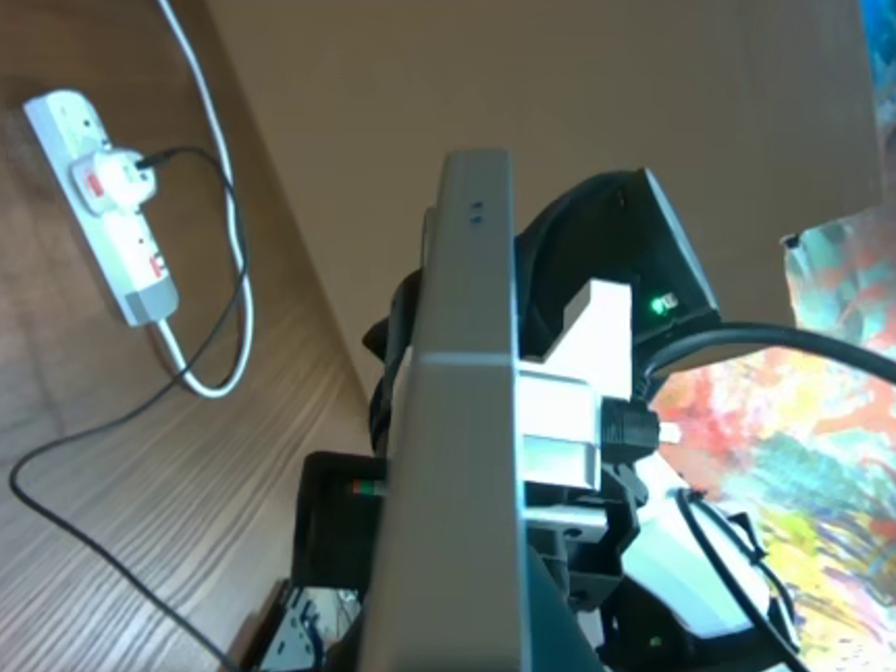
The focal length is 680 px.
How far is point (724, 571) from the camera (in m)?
0.377
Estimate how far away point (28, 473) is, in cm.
46.5
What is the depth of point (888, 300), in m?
2.365
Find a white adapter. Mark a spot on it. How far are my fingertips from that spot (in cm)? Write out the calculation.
Where the fingertips would meet: pixel (464, 582), depth ≈ 9.5 cm
White adapter: pixel (107, 186), depth ≈ 54.1 cm
Forward = object depth - fingertip depth = 54.1 - 9.5 = 44.6 cm
Right of the fingertips ≈ -29.3 cm
Down from the fingertips ≈ -16.1 cm
Distance = √(forward² + right² + down²) = √(44.6² + (-29.3)² + (-16.1)²) = 55.7 cm
